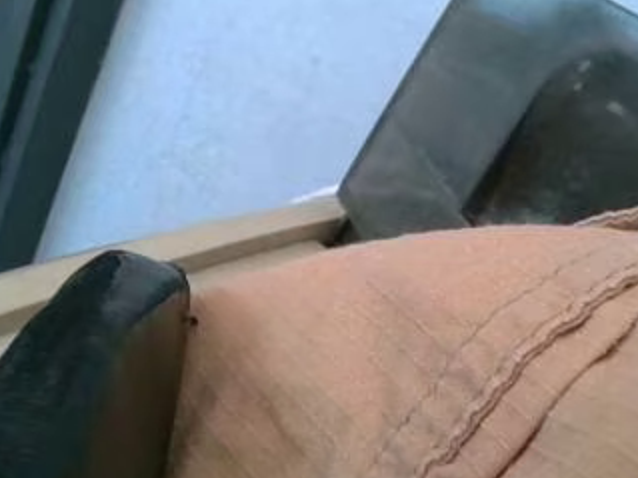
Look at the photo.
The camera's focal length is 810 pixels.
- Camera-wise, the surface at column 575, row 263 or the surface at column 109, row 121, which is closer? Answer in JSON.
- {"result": "surface at column 575, row 263"}
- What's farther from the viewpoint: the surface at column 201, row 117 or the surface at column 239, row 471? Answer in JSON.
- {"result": "surface at column 201, row 117"}
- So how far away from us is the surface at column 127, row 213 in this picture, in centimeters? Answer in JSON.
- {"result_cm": 70.7}
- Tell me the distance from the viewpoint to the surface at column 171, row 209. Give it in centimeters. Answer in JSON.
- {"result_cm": 67.8}
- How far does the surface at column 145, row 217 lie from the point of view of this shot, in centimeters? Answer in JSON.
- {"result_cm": 69.6}
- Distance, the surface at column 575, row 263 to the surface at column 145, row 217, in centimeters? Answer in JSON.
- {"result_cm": 63.6}
